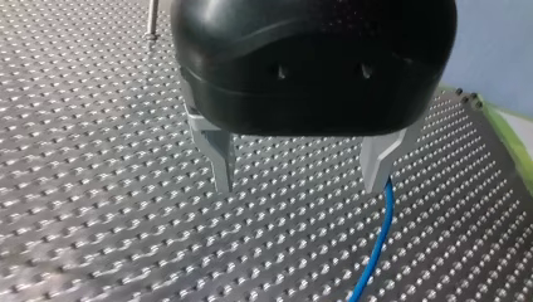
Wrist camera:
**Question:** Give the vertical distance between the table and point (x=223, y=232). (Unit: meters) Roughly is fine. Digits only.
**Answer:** 0.00

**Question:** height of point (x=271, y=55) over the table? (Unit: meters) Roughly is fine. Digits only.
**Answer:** 0.22

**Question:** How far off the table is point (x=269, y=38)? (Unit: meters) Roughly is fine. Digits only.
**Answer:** 0.23

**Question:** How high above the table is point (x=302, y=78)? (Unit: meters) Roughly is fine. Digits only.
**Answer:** 0.22

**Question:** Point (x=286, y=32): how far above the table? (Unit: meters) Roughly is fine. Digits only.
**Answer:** 0.23

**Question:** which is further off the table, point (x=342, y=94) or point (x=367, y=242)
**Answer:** point (x=342, y=94)

